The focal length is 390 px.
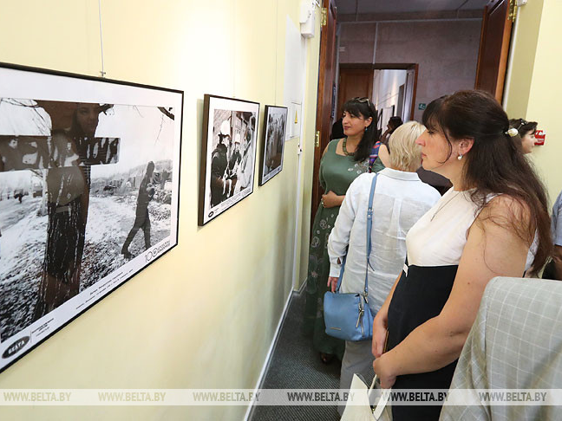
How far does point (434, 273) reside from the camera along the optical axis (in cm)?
135

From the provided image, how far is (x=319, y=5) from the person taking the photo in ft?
12.9

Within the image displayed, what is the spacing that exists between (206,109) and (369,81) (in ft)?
26.9

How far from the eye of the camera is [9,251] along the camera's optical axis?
0.58 metres

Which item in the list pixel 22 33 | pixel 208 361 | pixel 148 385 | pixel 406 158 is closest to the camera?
pixel 22 33

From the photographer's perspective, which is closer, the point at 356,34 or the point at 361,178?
the point at 361,178

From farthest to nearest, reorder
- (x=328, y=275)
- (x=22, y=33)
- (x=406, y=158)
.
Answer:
(x=328, y=275), (x=406, y=158), (x=22, y=33)

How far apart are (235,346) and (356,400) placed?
957mm

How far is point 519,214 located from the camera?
3.89 ft

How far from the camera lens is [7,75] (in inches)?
21.4

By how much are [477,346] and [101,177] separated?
775 mm

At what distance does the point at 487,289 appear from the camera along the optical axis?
2.32ft

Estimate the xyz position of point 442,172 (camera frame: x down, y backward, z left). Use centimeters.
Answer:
(-14, -147, -60)

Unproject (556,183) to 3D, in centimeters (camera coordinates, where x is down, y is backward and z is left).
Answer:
(-26, -377, -260)

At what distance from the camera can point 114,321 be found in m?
0.96

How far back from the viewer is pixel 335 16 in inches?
183

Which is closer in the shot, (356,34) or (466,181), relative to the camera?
(466,181)

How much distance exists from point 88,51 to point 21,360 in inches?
23.3

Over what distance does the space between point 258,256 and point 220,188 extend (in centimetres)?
106

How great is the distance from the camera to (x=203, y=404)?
167cm

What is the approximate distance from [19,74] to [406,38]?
8.18 meters

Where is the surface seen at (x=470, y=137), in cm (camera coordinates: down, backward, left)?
(-24, -132, -63)

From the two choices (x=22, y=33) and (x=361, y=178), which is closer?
(x=22, y=33)
